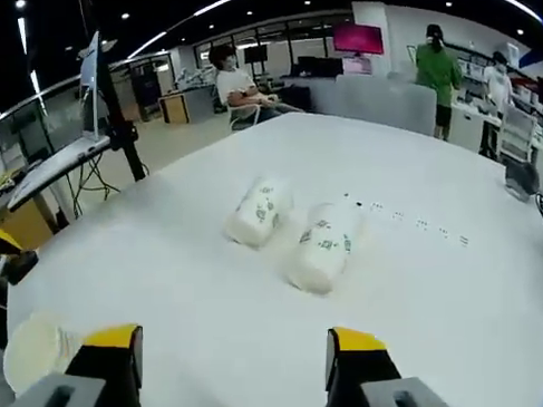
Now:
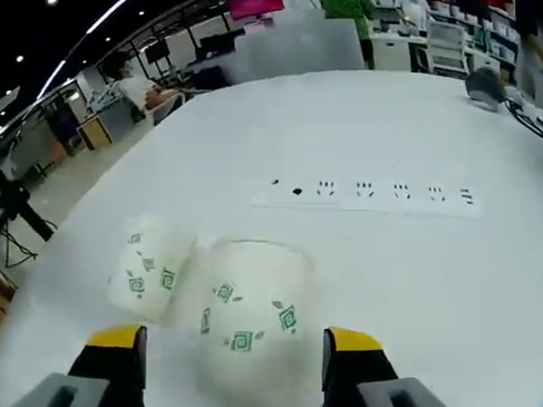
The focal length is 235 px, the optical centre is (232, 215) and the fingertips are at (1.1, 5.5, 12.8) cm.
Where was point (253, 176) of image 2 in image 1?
[329, 184]
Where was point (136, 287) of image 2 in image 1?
[261, 215]
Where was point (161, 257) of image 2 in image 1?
[277, 206]
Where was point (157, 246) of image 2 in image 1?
[278, 199]
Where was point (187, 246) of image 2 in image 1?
[288, 209]
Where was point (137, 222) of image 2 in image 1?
[267, 181]
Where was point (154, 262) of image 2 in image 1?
[273, 207]
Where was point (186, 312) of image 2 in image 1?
[277, 247]
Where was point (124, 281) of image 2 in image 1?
[253, 209]
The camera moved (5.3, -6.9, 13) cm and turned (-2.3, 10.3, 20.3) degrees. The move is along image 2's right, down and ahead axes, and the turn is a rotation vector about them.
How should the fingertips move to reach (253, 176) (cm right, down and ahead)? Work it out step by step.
In image 1: (329, 184)
Lens distortion: too large to triangulate
Depth ≈ 30.3 cm
Right of the camera = (x - centre x) × depth / focal length = (253 - 232) × 30.3 / 235 = 2.7 cm
Down from the camera = (y - centre y) × depth / focal length = (176 - 215) × 30.3 / 235 = -5.0 cm
From the fingertips = (right, down, depth) - fingertips = (2.7, -5.0, 30.3) - (1.1, 5.5, 12.8) = (1.6, -10.5, 17.5) cm
Between the fingers? no
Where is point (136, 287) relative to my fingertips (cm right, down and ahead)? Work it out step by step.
In image 1: (261, 215)
Lens distortion: large, but it mostly cancels out here
Corrected for the turn = (261, 215) rotated by (2.3, -10.3, -20.3) degrees = (216, 203)
Disparity in y = 203 - 287 = -84 px
Pixels from centre = 203 - 215 = -12 px
Depth = (focal length × move down - pixels from centre × move ahead) / disparity = (235 × (-6.9) - (-12) × 13) / (-84) = (-1621.5 - (-156)) / (-84) = -1465.5 / (-84) = 17.4 cm
Right of the camera ≈ -7.8 cm
Down from the camera ≈ 5.9 cm
From the fingertips = (right, down, depth) - fingertips = (-7.8, 5.9, 17.4) - (1.1, 5.5, 12.8) = (-8.9, 0.4, 4.6) cm
Between the fingers? no
